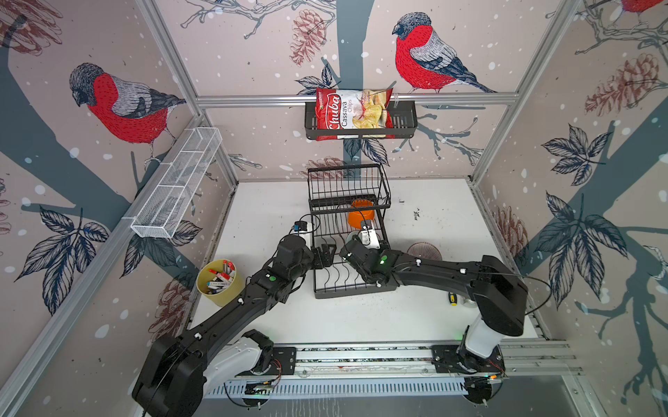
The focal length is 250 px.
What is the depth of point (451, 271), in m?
0.510
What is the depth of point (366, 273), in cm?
66.3
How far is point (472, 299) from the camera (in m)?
0.451
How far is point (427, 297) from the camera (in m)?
0.867
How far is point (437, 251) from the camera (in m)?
0.851
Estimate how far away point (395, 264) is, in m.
0.594
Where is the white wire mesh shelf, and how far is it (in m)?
(196, 151), 0.897 m
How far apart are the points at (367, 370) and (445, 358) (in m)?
0.231
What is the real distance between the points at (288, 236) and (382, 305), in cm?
42.7
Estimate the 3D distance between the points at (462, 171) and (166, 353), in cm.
127.2
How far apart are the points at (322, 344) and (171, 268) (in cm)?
55.1
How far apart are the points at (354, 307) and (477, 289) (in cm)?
49.2
